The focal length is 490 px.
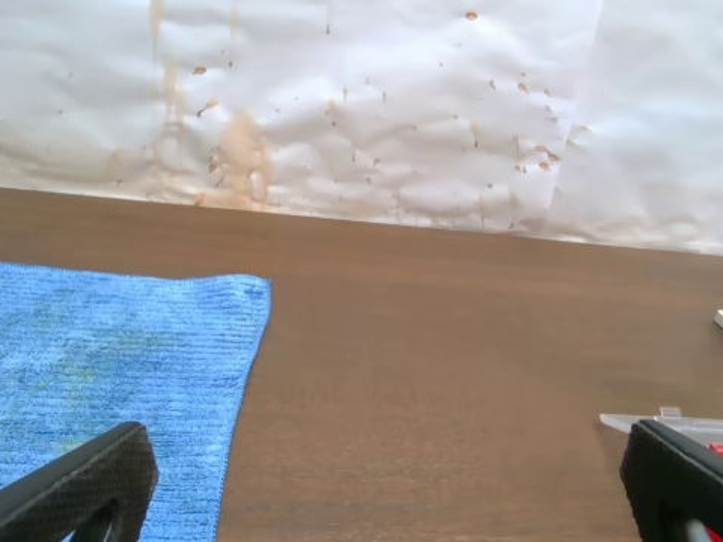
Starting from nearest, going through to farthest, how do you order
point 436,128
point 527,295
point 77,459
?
point 77,459 → point 527,295 → point 436,128

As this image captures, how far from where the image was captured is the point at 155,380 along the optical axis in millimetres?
340

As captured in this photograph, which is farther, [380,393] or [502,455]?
[380,393]

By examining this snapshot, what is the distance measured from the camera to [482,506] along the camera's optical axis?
0.285m

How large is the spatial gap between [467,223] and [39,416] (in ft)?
1.626

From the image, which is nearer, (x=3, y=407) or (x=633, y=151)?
(x=3, y=407)

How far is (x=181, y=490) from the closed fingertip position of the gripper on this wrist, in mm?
220

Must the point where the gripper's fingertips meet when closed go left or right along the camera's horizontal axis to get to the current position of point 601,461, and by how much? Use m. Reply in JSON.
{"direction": "right", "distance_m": 0.159}

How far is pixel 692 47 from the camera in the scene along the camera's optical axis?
1.800 feet

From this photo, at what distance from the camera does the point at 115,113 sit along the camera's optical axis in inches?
22.26

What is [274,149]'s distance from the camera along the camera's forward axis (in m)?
0.589

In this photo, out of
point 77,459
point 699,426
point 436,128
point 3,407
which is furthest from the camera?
point 436,128

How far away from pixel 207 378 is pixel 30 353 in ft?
0.419

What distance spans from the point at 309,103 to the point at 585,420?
17.10 inches

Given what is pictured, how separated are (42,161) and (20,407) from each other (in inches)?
15.29

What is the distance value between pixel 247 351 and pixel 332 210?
28.7cm

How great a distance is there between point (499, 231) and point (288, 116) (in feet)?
0.995

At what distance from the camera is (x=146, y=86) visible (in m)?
0.554

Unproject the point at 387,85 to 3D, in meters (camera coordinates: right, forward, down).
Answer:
(0.030, 0.558, -0.213)

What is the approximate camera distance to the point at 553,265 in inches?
22.53

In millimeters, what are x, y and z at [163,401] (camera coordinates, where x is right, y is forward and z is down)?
(-131, 326, 86)

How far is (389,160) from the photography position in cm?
59.6

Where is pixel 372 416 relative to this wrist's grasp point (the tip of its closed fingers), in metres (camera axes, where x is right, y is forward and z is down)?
(0.005, 0.241, 0.064)

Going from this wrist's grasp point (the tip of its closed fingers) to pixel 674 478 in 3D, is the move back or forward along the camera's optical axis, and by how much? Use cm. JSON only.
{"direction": "back", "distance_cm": 2.1}

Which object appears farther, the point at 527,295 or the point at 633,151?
the point at 633,151

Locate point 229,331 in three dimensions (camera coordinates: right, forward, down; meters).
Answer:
(-0.106, 0.397, 0.049)

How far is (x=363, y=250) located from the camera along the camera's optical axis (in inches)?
21.77
